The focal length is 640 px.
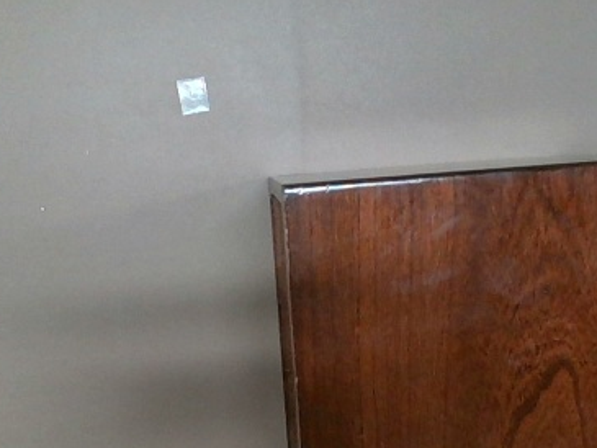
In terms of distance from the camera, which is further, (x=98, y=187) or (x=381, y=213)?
(x=98, y=187)

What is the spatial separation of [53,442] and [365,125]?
40.6 cm

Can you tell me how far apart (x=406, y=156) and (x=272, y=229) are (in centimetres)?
13.4

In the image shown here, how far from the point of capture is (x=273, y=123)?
21.92 inches

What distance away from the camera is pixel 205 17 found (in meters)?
0.542

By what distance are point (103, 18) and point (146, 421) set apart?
35.9 cm

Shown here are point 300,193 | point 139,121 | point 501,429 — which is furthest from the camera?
point 139,121

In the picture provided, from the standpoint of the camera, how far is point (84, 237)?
1.800ft

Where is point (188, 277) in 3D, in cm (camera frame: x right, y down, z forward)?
(-9.9, 4.8, 56.1)

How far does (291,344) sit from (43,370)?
12.00 inches

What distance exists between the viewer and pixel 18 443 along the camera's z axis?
55.9cm

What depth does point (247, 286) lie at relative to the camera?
56.7cm

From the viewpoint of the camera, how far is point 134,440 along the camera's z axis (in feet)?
1.867

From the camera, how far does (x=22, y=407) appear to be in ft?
1.823

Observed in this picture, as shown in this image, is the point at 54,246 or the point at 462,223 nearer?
the point at 462,223

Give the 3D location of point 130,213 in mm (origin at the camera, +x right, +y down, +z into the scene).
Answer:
(-149, -9, 551)

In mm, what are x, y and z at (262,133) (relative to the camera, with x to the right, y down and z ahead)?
(-32, -78, 557)

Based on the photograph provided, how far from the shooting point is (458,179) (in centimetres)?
36.3

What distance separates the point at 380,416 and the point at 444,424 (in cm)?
3.8

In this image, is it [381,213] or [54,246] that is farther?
[54,246]

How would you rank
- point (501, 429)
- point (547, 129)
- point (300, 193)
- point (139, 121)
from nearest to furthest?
point (300, 193) → point (501, 429) → point (139, 121) → point (547, 129)

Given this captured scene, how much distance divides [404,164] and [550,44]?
16.0 centimetres

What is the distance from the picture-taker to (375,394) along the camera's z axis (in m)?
0.370
